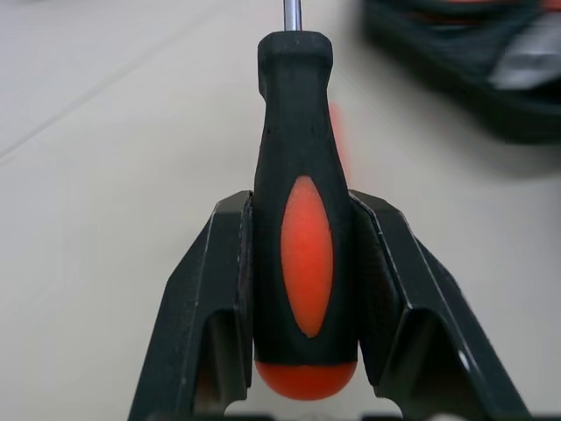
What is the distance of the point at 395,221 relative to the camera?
67 millimetres

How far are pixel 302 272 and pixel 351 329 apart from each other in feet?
0.050

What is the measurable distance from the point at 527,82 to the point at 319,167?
14.8 cm

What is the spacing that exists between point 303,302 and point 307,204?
0.066 ft

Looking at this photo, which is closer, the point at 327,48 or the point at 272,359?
the point at 272,359

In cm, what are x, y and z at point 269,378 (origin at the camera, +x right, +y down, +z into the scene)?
(-0.2, 3.5, 7.0)

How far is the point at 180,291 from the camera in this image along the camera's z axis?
0.059m

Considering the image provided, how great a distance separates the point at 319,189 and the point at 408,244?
2.2 cm

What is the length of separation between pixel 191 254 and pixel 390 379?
0.043m

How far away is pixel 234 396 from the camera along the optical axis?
0.205 feet

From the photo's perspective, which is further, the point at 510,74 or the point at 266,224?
the point at 510,74

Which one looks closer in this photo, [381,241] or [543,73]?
[381,241]

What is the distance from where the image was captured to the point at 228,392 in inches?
2.41

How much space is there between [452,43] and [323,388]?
187mm

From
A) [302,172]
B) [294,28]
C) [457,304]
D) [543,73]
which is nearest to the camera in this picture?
[457,304]

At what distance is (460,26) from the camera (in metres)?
0.186

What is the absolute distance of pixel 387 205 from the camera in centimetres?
7.4

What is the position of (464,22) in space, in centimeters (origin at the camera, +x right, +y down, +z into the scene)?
(10.0, -10.1, 18.5)

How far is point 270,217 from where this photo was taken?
0.074 meters

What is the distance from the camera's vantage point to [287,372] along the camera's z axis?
0.223 ft

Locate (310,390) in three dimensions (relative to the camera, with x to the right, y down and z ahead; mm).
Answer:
(6, 37, 68)

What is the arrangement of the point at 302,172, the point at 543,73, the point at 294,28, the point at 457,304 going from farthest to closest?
the point at 543,73, the point at 294,28, the point at 302,172, the point at 457,304

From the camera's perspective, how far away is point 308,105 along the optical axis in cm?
8.4
